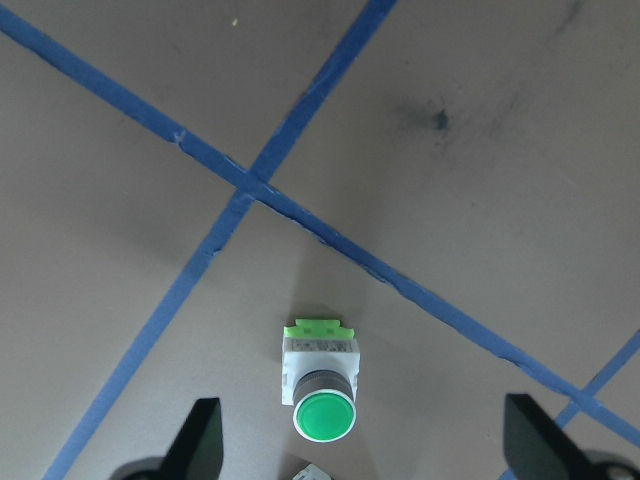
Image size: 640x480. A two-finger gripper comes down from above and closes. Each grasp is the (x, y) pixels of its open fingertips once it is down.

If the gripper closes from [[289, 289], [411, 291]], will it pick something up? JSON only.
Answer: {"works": false, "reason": "misses"}

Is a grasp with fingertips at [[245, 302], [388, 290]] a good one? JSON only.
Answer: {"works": false, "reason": "misses"}

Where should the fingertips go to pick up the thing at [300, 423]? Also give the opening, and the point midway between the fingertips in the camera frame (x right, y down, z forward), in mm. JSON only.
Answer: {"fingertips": [[260, 372], [376, 372]], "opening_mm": 58, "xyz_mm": [-3, 67, 229]}

